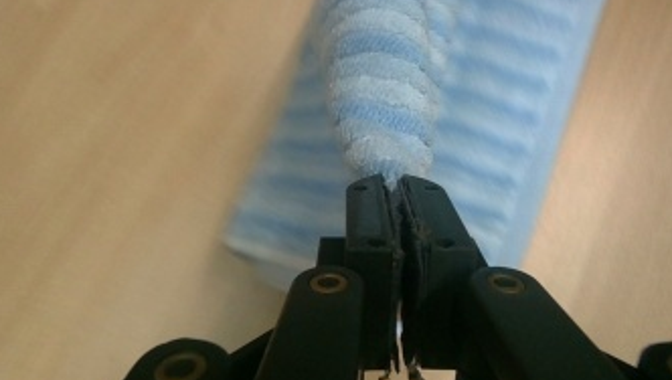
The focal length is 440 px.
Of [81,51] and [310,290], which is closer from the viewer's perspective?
[310,290]

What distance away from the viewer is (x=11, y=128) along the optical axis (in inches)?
9.65

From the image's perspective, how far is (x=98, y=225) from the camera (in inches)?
9.01

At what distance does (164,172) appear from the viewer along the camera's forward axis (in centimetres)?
23.3

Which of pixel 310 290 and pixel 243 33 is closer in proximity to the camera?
pixel 310 290

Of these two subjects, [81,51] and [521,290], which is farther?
[81,51]

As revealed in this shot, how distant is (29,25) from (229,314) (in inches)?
8.07

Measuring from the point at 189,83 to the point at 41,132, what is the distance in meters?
0.084

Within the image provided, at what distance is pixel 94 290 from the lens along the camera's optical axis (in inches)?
8.73

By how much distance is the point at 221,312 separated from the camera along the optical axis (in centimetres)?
21.5

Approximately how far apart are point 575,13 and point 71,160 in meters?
0.281

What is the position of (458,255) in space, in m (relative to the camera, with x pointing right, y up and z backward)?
(0.023, -0.012, -0.080)

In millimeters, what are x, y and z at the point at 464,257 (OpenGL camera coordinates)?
(24, -13, -80)

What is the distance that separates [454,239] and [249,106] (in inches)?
7.01

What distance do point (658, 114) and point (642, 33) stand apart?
0.046 m

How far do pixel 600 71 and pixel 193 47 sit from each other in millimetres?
220

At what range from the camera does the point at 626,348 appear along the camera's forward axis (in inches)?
7.81

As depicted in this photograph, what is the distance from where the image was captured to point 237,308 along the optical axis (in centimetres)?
21.4

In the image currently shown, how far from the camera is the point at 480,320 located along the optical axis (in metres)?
0.068

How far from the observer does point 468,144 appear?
22.3cm

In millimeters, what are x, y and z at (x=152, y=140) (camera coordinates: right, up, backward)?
(-97, 26, -238)
